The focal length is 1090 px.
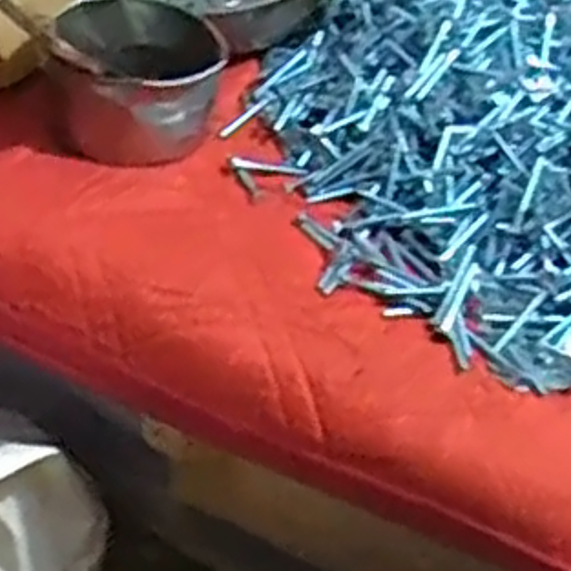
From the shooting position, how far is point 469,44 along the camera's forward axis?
850 millimetres

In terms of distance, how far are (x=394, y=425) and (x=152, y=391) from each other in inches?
6.24

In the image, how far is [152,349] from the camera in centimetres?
69.5

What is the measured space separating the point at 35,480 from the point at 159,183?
0.783 ft

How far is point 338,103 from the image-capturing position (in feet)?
2.81

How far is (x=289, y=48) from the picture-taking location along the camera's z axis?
0.95 metres

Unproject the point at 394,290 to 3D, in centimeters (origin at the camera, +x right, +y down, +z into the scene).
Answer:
(7.3, 0.4, 72.1)

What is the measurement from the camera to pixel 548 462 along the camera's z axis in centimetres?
62.9

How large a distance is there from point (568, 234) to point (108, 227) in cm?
32.3

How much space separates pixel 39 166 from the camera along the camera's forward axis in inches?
32.54

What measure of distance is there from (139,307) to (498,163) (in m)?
0.28

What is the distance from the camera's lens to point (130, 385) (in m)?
0.70

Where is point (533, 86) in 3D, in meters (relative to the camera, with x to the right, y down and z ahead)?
(0.190, -0.152, 0.835)

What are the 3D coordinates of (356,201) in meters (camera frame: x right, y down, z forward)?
(0.053, -0.062, 0.807)

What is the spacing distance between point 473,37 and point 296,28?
0.570 ft

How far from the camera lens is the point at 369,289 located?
723mm

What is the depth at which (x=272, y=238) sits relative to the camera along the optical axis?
772 millimetres
